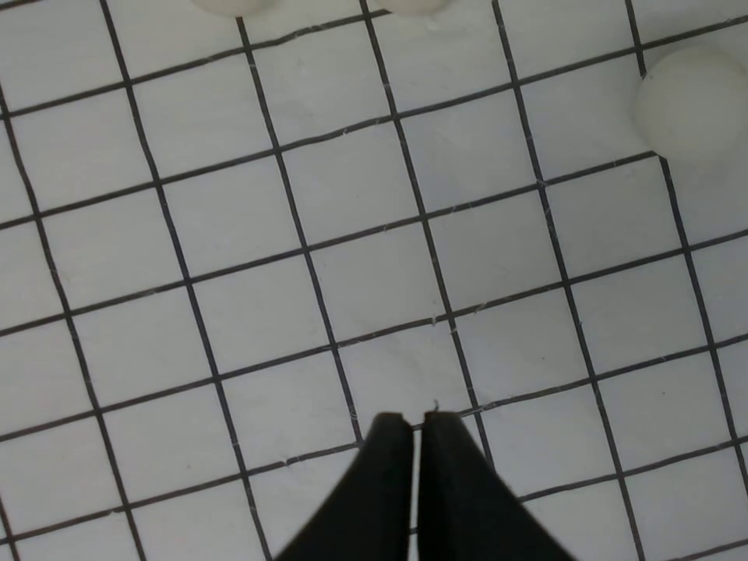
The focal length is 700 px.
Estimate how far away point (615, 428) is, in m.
0.279
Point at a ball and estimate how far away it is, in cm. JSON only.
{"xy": [695, 104], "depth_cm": 24.1}
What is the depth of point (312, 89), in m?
0.269
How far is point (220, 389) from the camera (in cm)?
27.6
